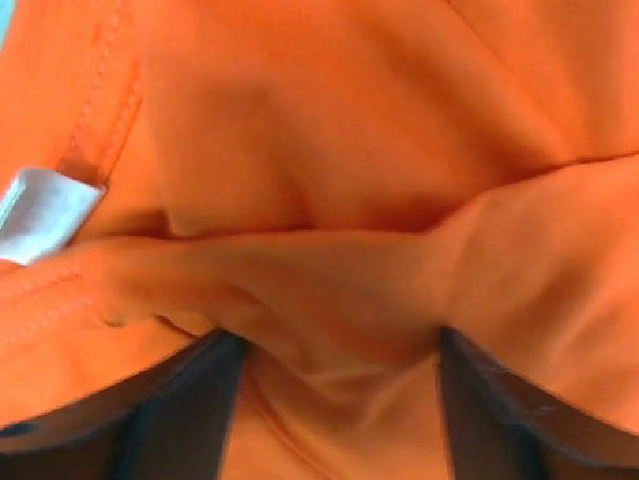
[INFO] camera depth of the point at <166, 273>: 14 centimetres
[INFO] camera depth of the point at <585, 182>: 13 centimetres
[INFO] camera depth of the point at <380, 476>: 17 centimetres
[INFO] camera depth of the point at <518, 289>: 14 centimetres
